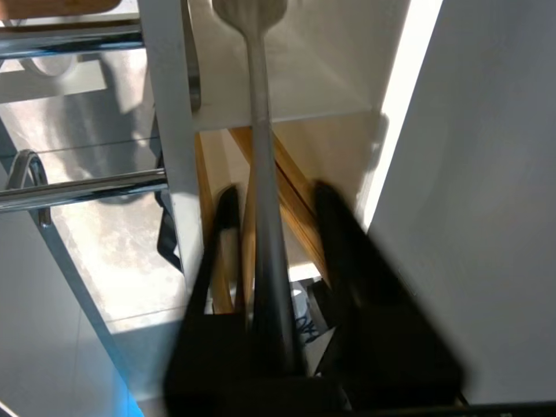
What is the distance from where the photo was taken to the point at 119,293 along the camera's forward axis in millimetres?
1053

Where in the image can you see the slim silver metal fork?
(263, 191)

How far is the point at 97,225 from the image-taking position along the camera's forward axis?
882mm

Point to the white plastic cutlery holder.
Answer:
(284, 98)

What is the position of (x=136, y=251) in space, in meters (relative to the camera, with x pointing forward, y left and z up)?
(0.968, 0.375, -0.112)

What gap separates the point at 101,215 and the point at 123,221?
0.180ft

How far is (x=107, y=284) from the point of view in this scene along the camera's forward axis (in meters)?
1.02

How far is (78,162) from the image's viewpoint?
77.0 centimetres

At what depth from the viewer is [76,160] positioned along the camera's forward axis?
30.14 inches

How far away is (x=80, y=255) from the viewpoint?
3.033 ft

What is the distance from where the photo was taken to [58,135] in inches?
28.68

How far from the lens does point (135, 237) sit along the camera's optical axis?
936 mm

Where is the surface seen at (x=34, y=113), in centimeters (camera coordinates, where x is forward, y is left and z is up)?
(68.8, 46.7, 18.2)
